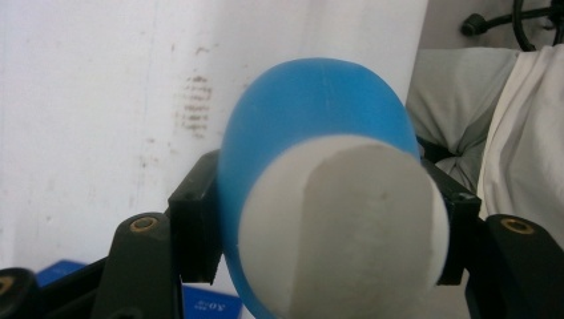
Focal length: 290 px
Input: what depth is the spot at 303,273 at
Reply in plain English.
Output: Depth: 6 cm.
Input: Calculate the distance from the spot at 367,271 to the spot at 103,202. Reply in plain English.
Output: Roughly 39 cm in a straight line.
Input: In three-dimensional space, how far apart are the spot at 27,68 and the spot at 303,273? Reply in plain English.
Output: It's about 44 cm.
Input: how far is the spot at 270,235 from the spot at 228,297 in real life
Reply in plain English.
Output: About 34 cm.
